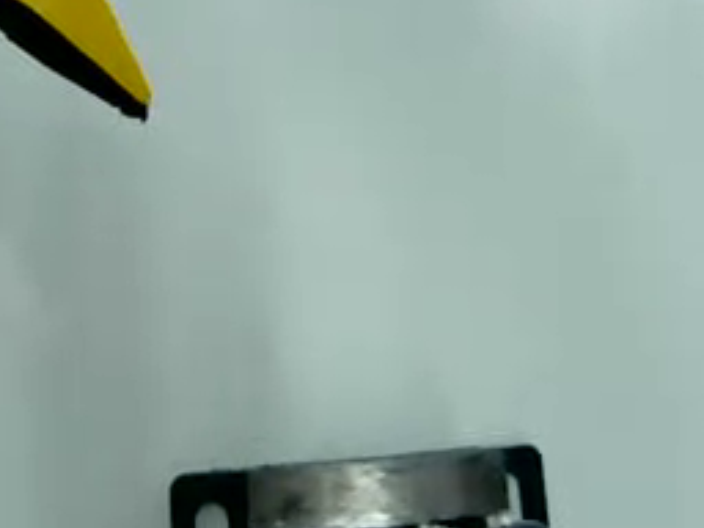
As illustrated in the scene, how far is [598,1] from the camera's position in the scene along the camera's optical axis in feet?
1.08

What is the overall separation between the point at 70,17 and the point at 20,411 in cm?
15.4

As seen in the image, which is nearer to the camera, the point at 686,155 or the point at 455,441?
the point at 455,441

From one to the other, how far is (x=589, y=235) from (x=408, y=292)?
0.09 meters

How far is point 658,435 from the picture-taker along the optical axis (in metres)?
0.22

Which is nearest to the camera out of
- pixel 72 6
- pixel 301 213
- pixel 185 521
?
pixel 72 6

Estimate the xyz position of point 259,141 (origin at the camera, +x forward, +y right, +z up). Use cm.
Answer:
(25.3, -3.9, 5.5)

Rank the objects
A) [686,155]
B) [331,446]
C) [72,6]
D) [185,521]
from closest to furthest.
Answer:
1. [72,6]
2. [185,521]
3. [331,446]
4. [686,155]

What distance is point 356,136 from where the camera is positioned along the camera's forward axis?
0.26 m

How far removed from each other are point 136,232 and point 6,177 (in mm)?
75

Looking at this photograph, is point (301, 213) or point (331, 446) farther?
point (301, 213)

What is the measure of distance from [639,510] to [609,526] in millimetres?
17

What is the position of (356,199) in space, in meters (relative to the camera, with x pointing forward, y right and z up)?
(0.246, 0.002, 0.027)

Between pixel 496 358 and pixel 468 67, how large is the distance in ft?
0.49

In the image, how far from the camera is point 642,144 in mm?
282

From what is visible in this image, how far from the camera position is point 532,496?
0.653 ft

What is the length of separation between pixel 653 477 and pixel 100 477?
22.2 centimetres

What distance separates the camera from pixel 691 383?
231 millimetres

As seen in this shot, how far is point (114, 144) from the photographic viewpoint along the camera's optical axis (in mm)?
246

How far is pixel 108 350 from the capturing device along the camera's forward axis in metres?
0.21

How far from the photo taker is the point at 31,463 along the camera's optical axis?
186 mm

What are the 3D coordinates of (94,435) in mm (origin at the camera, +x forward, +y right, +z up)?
(194, -94, -63)
